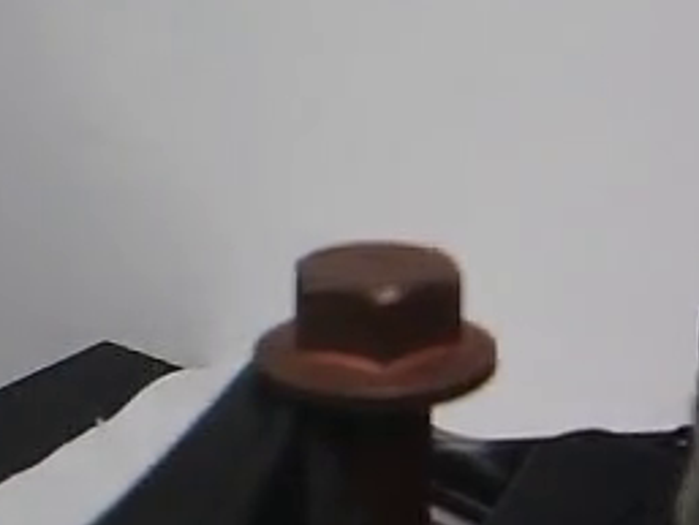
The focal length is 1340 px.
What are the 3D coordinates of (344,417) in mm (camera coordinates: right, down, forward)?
(0, 12, 109)

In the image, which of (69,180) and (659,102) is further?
(69,180)

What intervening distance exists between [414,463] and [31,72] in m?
0.786

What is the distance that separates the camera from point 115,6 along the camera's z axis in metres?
0.808

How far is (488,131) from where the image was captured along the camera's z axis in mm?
712

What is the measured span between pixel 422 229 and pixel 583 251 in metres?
0.096

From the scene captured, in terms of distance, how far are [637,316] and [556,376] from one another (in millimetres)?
66

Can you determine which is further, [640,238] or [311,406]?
[640,238]

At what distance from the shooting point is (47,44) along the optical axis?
0.845m

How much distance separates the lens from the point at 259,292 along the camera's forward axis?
2.746 feet

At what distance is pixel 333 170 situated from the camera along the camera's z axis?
77.4 cm

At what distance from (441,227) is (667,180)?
5.42 inches

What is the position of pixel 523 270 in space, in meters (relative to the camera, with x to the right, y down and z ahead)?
(0.095, 0.005, 0.737)

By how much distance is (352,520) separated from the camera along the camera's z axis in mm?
112

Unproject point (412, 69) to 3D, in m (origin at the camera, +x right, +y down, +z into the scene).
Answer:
(0.033, -0.104, 0.721)

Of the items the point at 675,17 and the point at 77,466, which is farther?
the point at 77,466

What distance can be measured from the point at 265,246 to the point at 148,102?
0.370 ft

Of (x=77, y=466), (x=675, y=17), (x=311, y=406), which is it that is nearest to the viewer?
(x=311, y=406)

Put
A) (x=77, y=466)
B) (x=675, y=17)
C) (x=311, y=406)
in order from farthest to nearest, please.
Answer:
(x=77, y=466) > (x=675, y=17) > (x=311, y=406)

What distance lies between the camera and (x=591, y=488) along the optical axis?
172 mm

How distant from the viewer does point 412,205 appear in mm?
755

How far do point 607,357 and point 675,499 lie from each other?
571 mm

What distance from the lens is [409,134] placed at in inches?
29.06
